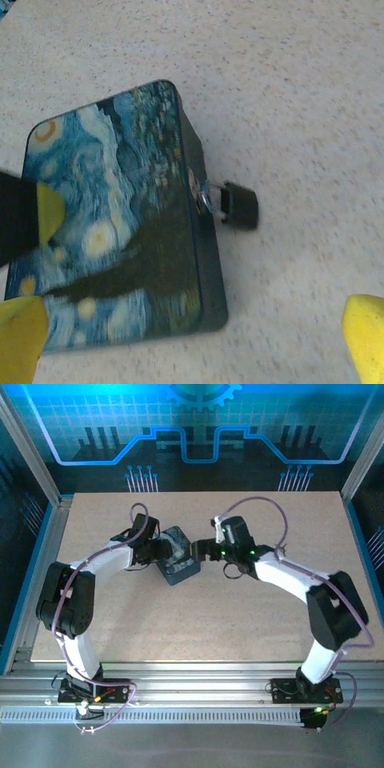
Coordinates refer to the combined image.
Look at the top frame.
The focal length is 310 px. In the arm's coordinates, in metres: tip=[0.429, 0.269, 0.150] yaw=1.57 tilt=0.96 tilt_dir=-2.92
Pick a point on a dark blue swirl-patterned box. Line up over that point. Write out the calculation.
Dark blue swirl-patterned box: at (116, 215)
Where the gripper would land: (255, 333)
Gap right in the image ≈ -0.068 m
Gap up in the image ≈ 0.065 m
Image right, in the arm's axes = (cos(yaw), sin(yaw)) = (cos(1.57), sin(1.57)) = (0.001, 1.000)
Image up, in the arm's axes = (-sin(yaw), cos(yaw)) = (-1.000, 0.001)
Move = gap right × image right + gap up × image up = -0.068 × (0.001, 1.000) + 0.065 × (-1.000, 0.001) = (-0.065, -0.068) m
Goal = tip + move = (0.429, 0.269) + (-0.065, -0.068) = (0.364, 0.201) m
Distance to move = √((-0.065)² + (-0.068)²) = 0.094 m
Lined up already (within 0.02 m)? 0.094 ≥ 0.02, so no
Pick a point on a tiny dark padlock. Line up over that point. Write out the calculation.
Tiny dark padlock: at (239, 206)
Where the gripper would land: (255, 333)
Gap right in the image ≈ 0.000 m
Gap up in the image ≈ 0.082 m
Image right, in the arm's axes = (cos(yaw), sin(yaw)) = (cos(1.57), sin(1.57)) = (0.001, 1.000)
Image up, in the arm's axes = (-sin(yaw), cos(yaw)) = (-1.000, 0.001)
Move = gap right × image right + gap up × image up = 0.000 × (0.001, 1.000) + 0.082 × (-1.000, 0.001) = (-0.082, 0.000) m
Goal = tip + move = (0.429, 0.269) + (-0.082, 0.000) = (0.347, 0.269) m
Distance to move = √((-0.082)² + 0.000²) = 0.082 m
Lined up already (within 0.02 m)? 0.082 ≥ 0.02, so no
